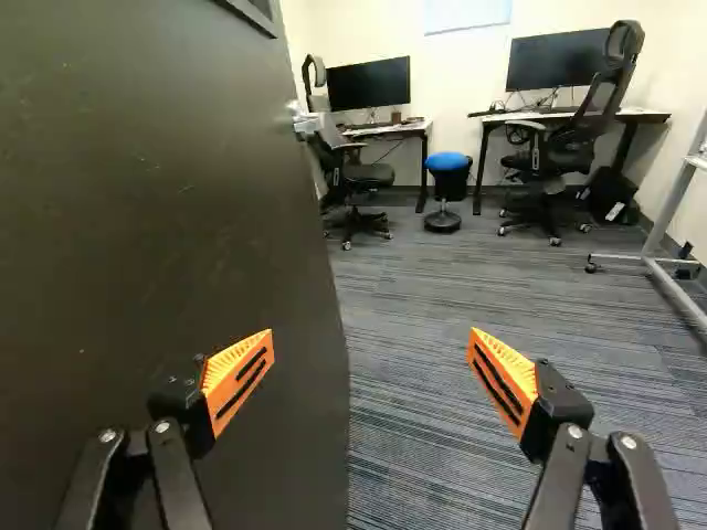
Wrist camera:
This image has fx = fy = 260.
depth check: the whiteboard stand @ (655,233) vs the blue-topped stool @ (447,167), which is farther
blue-topped stool
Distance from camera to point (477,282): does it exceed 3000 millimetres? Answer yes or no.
no
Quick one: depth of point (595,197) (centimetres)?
222.4
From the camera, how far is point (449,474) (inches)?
32.9
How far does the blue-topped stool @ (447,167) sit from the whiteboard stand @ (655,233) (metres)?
1.239
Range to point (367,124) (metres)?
2.744
